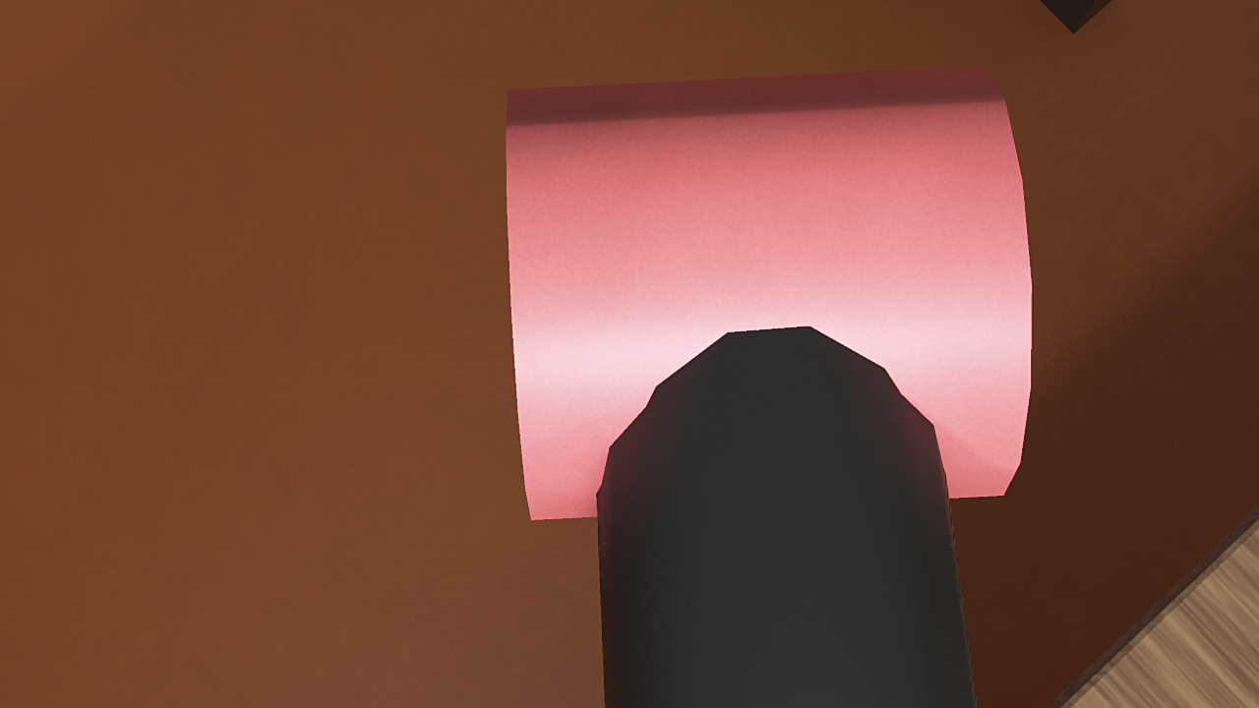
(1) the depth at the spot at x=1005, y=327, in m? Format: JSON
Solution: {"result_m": 0.31}
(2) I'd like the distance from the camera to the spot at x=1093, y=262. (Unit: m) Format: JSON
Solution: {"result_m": 1.61}
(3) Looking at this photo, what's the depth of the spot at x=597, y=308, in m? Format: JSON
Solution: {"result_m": 0.31}
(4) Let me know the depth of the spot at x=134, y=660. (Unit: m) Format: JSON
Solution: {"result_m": 1.55}
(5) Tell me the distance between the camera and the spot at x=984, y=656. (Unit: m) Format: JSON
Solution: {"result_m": 1.55}
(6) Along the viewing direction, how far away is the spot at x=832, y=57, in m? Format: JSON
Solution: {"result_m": 1.64}
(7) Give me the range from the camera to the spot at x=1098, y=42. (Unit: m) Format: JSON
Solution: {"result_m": 1.64}
